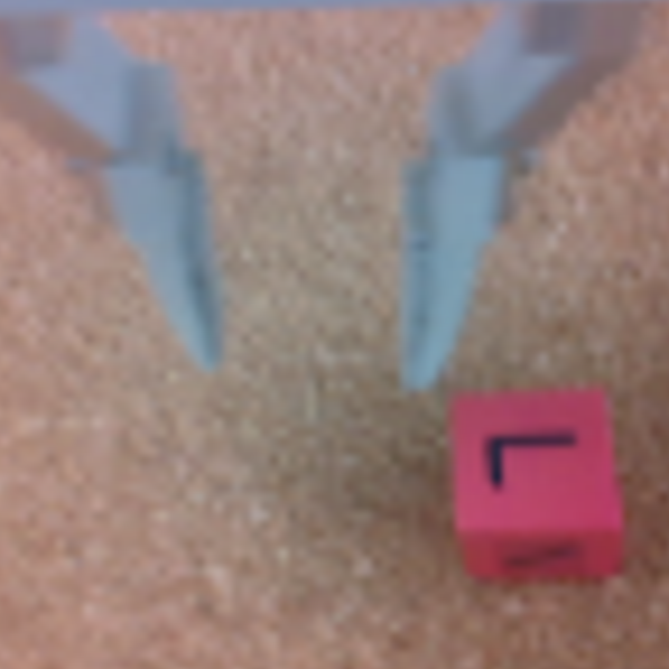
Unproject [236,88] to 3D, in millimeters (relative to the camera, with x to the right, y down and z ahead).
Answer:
(-34, -85, 338)

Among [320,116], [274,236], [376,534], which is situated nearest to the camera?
[376,534]

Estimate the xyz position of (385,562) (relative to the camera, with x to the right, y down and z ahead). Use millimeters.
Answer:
(13, 57, 247)

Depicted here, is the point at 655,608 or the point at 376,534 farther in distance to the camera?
the point at 376,534

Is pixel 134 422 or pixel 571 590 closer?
pixel 571 590

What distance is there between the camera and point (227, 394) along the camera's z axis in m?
0.278

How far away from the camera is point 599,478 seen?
209 mm

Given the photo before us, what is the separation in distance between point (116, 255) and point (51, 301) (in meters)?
0.025

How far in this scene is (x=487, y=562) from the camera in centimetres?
22.7

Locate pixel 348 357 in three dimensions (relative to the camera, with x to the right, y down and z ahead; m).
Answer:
(0.004, 0.007, 0.277)

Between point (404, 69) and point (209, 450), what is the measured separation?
5.76 inches

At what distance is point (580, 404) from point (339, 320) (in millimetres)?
87

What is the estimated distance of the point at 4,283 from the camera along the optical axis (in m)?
0.313

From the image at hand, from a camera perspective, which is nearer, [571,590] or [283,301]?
[571,590]

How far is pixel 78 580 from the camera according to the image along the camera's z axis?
0.852 feet

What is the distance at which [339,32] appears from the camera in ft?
1.124

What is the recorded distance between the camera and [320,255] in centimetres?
29.7

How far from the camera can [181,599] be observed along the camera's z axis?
25.2cm

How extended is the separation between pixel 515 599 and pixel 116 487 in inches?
4.37

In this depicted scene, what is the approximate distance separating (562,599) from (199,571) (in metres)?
0.091

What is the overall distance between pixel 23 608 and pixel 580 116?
0.216 meters

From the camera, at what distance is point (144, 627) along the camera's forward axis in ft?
0.821

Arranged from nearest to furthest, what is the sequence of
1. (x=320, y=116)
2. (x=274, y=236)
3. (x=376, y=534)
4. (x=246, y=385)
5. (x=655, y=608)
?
(x=655, y=608), (x=376, y=534), (x=246, y=385), (x=274, y=236), (x=320, y=116)
